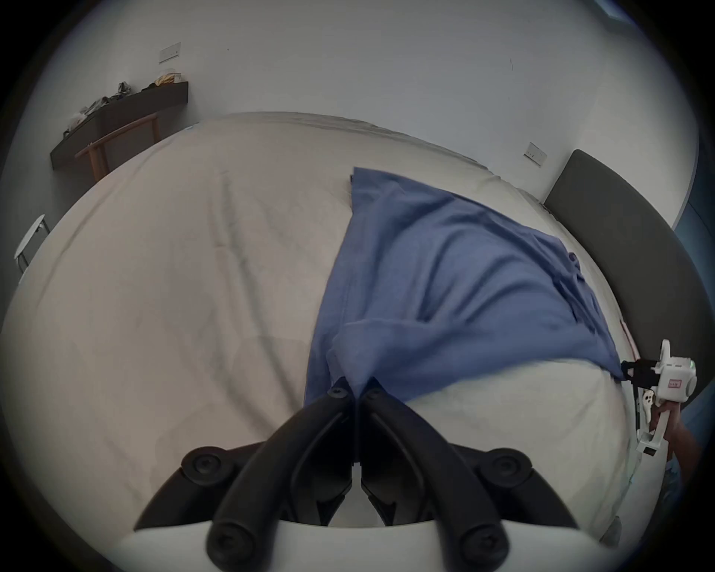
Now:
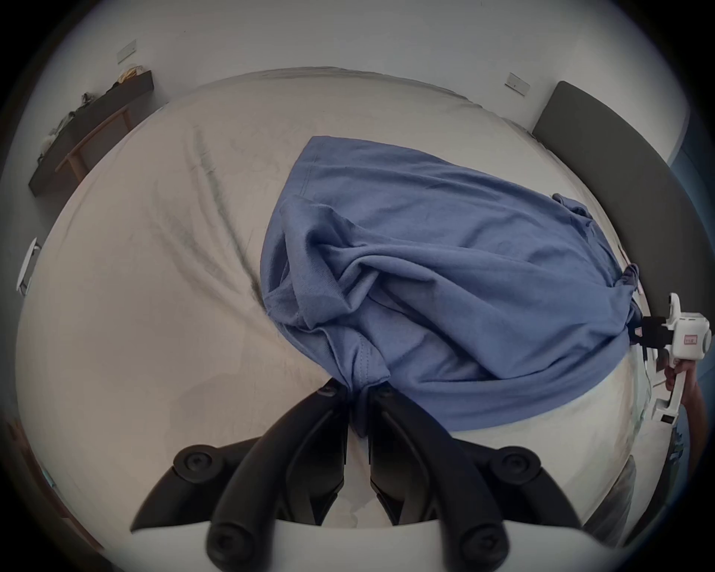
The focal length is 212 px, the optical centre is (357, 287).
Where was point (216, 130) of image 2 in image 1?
[249, 187]
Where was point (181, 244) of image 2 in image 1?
[218, 375]
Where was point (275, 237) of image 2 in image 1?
hidden
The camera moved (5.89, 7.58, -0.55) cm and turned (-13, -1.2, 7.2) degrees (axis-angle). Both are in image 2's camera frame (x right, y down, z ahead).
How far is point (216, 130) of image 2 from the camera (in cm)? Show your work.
Match in image 1: (249, 187)
Lens distortion: too large to triangulate
Depth ≈ 22.5 cm
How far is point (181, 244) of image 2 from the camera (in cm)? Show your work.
Match in image 1: (218, 375)
Lens distortion: too large to triangulate
Depth ≈ 12.9 cm
